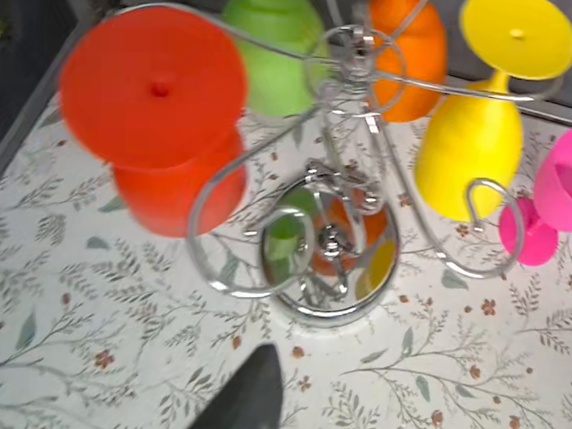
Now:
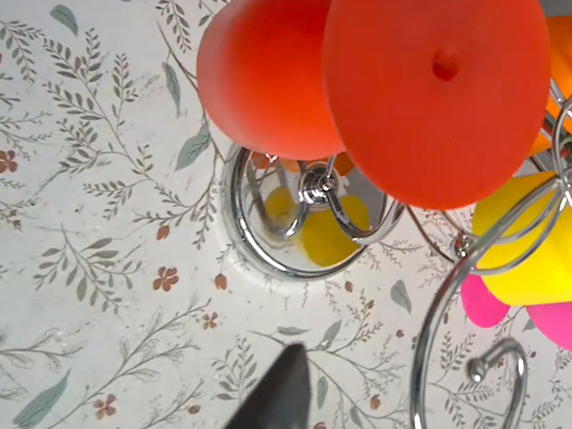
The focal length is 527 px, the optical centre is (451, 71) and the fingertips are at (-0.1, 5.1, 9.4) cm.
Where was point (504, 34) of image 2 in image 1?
[187, 49]
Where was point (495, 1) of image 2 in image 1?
[166, 37]
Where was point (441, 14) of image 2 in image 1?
[138, 67]
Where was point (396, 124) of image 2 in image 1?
[158, 135]
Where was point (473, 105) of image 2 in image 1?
[189, 98]
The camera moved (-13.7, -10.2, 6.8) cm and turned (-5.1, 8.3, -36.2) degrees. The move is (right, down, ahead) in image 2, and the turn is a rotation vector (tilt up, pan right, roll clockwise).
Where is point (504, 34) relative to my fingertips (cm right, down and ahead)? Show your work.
Same point in image 1: (187, 49)
Lens distortion: small
Without the rotation = (187, 49) rotated by (5.1, -8.3, 36.2) degrees = (170, -193)
Disparity in x = 170 - 504 = -334 px
Pixels from centre = 170 - 451 = -281 px
Depth = (focal length * move right - pixels from centre * move ahead) / disparity = (527 * (-13.7) - (-281) * 6.8) / (-334) = (-7219.9 - (-1910.8)) / (-334) = -5309.1 / (-334) = 15.9 cm
Right of the camera = (x - centre x) * depth / focal length = (504 - 451) * 15.9 / 527 = 1.6 cm
Down from the camera = (y - centre y) * depth / focal length = (34 - 71) * 15.9 / 527 = -1.1 cm
From the fingertips = (right, down, depth) - fingertips = (1.6, -1.1, 15.9) - (-0.1, 5.1, 9.4) = (1.7, -6.2, 6.5) cm
Would the fingertips close on that exact spot? no
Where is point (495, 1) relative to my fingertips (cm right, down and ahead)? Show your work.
Same point in image 1: (166, 37)
Lens distortion: small
Without the rotation = (166, 37) rotated by (5.1, -8.3, 36.2) degrees = (157, -219)
Disparity in x = 157 - 495 = -338 px
Pixels from centre = 157 - 451 = -294 px
Depth = (focal length * move right - pixels from centre * move ahead) / disparity = (527 * (-13.7) - (-294) * 6.8) / (-338) = (-7219.9 - (-1999.2)) / (-338) = -5220.7 / (-338) = 15.4 cm
Right of the camera = (x - centre x) * depth / focal length = (495 - 451) * 15.4 / 527 = 1.3 cm
Down from the camera = (y - centre y) * depth / focal length = (1 - 71) * 15.4 / 527 = -2.0 cm
From the fingertips = (right, down, depth) - fingertips = (1.3, -2.0, 15.4) - (-0.1, 5.1, 9.4) = (1.4, -7.1, 6.0) cm
Would the fingertips close on that exact spot? no
